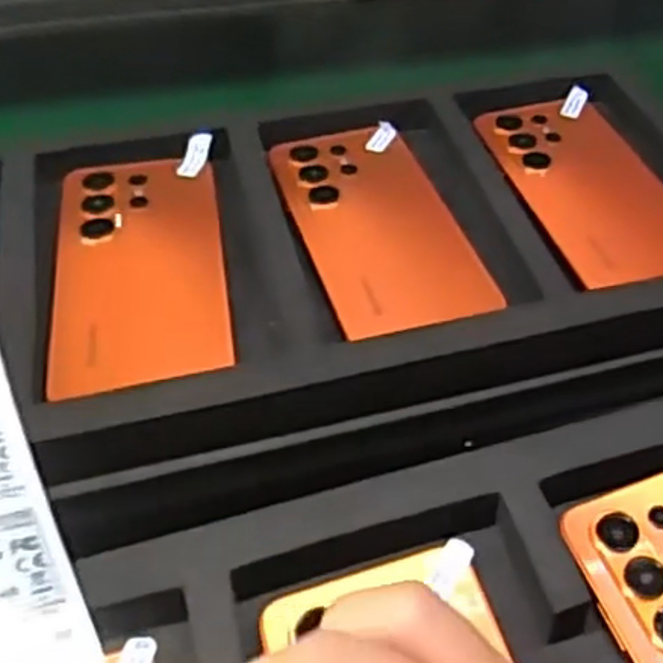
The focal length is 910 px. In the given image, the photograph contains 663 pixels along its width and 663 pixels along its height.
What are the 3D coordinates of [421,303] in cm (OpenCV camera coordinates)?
(4.3, -1.3, 42.2)

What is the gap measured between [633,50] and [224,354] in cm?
142.9

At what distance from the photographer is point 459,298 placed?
0.42 meters

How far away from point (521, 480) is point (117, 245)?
23.8cm

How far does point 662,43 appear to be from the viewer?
154.2cm

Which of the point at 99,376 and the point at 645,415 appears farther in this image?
the point at 99,376

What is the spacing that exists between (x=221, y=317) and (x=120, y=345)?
0.04 meters

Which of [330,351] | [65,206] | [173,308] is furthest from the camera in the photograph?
[65,206]

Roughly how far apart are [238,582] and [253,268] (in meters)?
0.17

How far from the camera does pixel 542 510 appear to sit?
329 millimetres

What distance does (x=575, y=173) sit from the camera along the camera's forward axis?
0.49 metres

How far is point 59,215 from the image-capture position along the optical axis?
479mm

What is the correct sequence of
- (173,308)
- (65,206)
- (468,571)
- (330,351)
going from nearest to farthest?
(468,571) < (330,351) < (173,308) < (65,206)

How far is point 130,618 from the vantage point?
31.0 cm

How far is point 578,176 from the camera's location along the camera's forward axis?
48.8 centimetres

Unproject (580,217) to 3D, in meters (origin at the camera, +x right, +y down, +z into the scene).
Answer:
(0.131, -0.060, 0.462)

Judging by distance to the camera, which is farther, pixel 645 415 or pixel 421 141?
pixel 421 141

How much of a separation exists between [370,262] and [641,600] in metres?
0.21

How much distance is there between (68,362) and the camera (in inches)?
16.21

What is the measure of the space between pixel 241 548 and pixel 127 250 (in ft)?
0.62

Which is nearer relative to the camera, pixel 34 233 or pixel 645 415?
pixel 645 415

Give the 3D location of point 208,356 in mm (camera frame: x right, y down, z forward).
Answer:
(-52, 10, 411)

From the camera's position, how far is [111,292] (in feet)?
1.46
